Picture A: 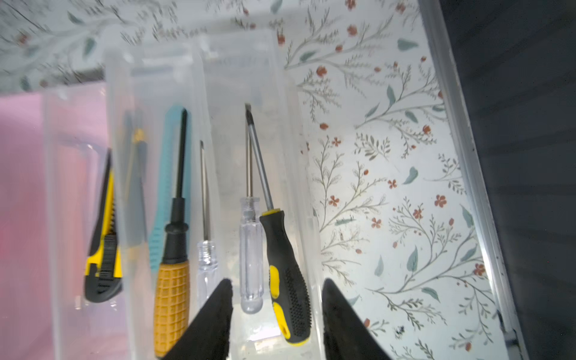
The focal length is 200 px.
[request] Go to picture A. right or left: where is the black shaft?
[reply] Left.
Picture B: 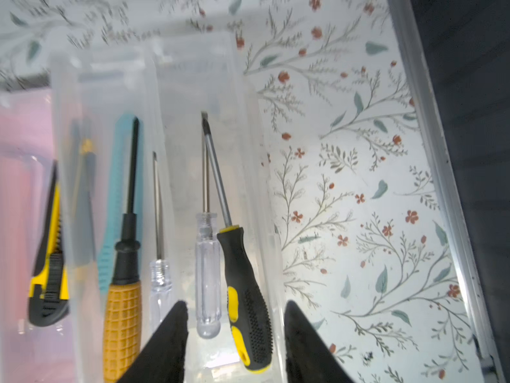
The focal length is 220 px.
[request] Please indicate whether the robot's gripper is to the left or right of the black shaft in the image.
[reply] Right.
